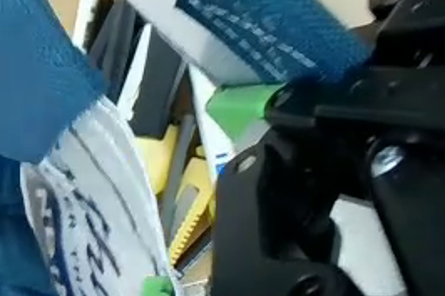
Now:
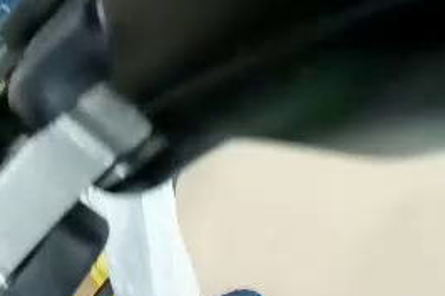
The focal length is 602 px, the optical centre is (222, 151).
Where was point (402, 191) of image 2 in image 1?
hidden
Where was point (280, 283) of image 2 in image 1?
out of view
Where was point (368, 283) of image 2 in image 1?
out of view
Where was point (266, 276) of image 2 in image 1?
out of view
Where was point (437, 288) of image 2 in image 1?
out of view
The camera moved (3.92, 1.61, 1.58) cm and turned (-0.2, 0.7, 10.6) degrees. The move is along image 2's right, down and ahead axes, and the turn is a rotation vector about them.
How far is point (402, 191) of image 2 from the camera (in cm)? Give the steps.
Match in image 1: hidden, so can't triangulate
Depth ≈ 44.0 cm
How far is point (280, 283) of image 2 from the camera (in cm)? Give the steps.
Match in image 1: out of view, so can't triangulate
Depth ≈ 42.6 cm
